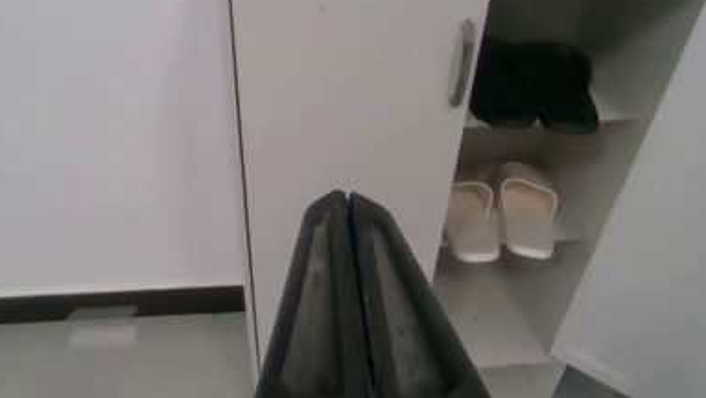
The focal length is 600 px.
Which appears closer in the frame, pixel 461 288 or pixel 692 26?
pixel 692 26

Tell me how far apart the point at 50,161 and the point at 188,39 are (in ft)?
1.137

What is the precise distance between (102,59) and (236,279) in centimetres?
55.0

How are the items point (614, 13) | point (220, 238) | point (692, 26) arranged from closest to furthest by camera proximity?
point (692, 26) < point (614, 13) < point (220, 238)

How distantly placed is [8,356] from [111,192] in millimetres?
452

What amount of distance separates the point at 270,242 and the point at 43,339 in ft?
2.346

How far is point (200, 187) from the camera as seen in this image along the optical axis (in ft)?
3.713

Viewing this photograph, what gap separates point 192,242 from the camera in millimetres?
1215

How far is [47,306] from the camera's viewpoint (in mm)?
1246

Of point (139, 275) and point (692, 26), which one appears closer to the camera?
point (692, 26)

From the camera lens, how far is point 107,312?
50.83 inches

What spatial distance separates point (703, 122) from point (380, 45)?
45.1cm

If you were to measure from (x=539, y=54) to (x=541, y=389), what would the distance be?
649 millimetres

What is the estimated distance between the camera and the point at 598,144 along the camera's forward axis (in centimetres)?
99.0

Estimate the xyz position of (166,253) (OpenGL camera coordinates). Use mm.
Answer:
(-389, -114, -1222)

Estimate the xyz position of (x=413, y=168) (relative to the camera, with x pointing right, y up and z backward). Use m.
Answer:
(0.078, 0.039, -0.810)

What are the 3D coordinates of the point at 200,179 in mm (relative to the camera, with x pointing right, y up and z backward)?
(-290, 36, -1123)

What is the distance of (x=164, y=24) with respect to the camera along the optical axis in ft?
3.048

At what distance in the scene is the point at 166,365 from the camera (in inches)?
47.94

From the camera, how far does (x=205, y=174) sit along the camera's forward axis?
1116 millimetres

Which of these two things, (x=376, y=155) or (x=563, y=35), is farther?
(x=563, y=35)

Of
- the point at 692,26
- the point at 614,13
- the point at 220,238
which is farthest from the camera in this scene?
the point at 220,238

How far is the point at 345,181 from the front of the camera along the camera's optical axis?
768 mm
